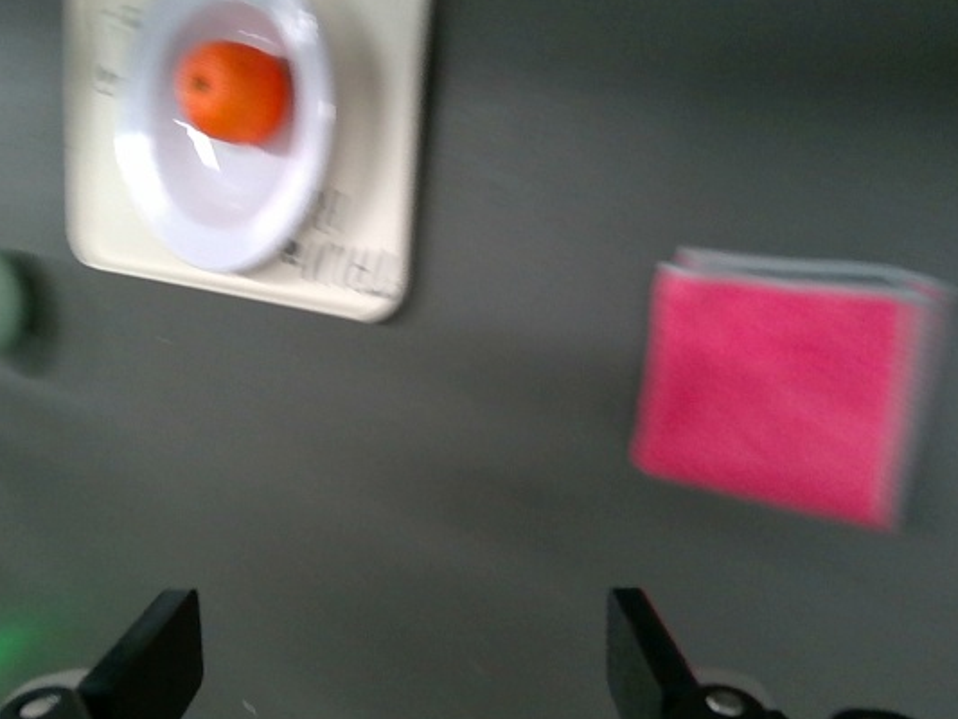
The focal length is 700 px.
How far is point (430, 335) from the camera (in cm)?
46.3
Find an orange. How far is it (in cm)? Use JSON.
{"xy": [236, 92], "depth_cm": 46.5}
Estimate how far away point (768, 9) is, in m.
0.33
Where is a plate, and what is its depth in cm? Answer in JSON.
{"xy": [151, 171], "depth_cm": 58.7}
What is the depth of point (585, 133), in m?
0.39
